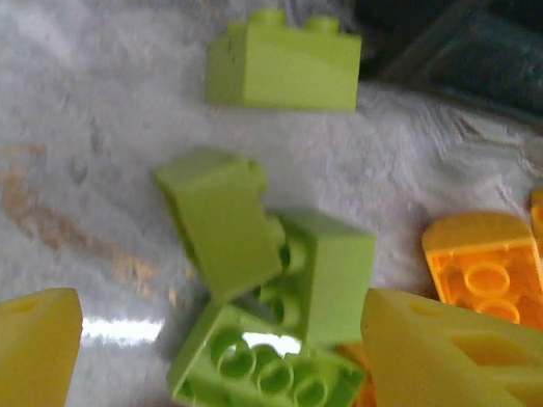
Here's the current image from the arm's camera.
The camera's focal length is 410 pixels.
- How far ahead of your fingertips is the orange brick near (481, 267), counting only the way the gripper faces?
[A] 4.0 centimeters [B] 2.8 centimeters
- [A]
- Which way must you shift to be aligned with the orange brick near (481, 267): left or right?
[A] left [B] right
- [B]
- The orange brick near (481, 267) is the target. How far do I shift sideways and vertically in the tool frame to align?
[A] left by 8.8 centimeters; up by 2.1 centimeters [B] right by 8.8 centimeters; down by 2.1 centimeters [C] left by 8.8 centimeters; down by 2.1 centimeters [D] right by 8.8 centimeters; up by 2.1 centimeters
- [B]
